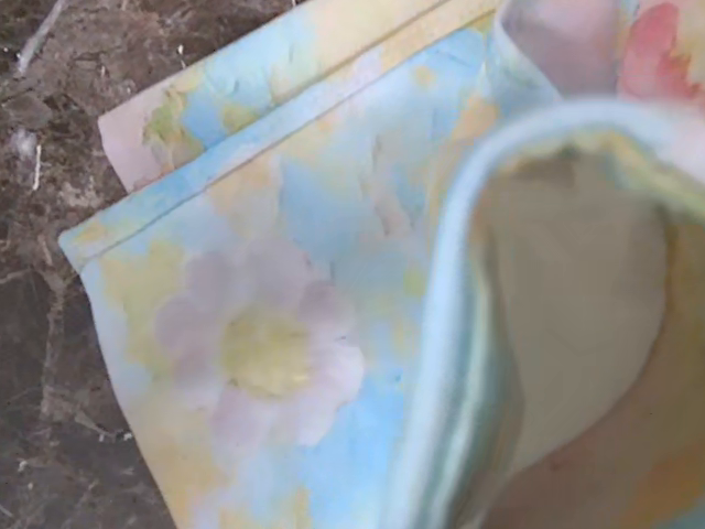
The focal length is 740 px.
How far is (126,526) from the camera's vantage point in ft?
0.737

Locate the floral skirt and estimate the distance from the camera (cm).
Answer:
[263, 347], 20.4 cm

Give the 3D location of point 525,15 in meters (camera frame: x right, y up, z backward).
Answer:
(0.041, 0.053, -0.169)

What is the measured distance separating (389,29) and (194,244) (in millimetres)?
75

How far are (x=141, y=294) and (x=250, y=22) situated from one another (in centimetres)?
7.7

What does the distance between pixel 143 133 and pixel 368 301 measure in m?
0.083

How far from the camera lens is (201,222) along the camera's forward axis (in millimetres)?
213

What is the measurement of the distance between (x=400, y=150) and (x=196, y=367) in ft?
0.263

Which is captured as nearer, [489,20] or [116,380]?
[489,20]

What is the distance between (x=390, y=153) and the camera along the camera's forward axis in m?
0.188

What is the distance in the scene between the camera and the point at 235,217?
207 millimetres

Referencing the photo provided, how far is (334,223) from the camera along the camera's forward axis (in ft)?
0.638

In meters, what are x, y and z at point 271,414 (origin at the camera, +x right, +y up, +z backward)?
(-0.020, -0.038, -0.204)

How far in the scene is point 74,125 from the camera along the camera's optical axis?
0.237 metres

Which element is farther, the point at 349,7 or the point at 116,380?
the point at 116,380

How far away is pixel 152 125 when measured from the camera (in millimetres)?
224

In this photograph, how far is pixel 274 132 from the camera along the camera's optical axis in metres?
0.204
